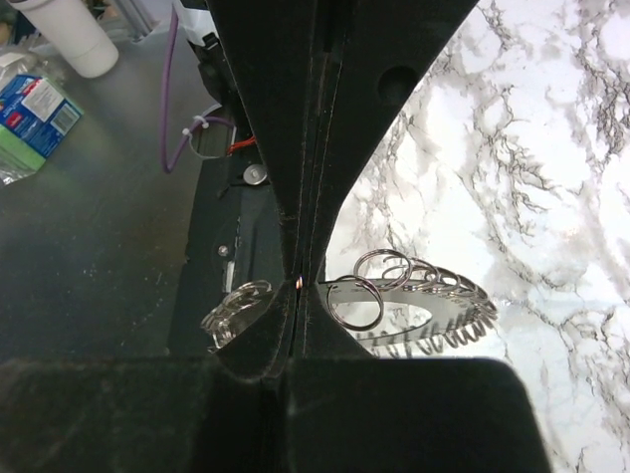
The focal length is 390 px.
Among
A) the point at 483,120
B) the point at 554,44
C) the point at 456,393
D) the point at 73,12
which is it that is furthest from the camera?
the point at 73,12

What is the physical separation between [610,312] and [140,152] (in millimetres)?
565

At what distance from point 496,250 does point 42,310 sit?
0.503m

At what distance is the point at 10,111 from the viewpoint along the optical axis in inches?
20.57

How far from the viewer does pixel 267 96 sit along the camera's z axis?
0.080m

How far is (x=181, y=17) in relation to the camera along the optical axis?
14.73 inches

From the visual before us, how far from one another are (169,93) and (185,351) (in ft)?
1.307

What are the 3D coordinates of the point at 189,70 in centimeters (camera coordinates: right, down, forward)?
(-19.5, -25.9, 60.6)

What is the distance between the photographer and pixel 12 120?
0.525 m

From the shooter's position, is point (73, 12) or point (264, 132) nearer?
point (264, 132)

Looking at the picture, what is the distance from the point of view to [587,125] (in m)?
0.407

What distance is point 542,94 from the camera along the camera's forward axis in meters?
0.439

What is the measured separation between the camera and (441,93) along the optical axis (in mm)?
473

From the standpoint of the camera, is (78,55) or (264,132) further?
(78,55)

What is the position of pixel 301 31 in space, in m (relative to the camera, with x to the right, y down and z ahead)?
(-0.002, -0.035, 0.067)

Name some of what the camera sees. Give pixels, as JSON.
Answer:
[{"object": "keyring", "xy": [414, 296]}]

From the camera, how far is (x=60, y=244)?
0.494 m
